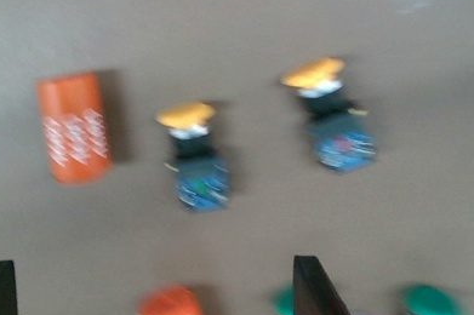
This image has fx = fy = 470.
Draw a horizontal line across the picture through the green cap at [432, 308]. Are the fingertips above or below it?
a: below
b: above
b: above
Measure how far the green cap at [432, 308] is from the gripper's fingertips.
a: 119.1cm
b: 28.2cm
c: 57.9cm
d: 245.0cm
b: 28.2cm
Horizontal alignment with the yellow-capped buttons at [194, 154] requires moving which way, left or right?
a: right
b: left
a: right
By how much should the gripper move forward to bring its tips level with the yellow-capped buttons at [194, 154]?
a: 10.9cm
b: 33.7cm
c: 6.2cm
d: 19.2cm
d: 19.2cm
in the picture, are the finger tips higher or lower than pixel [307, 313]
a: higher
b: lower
a: higher
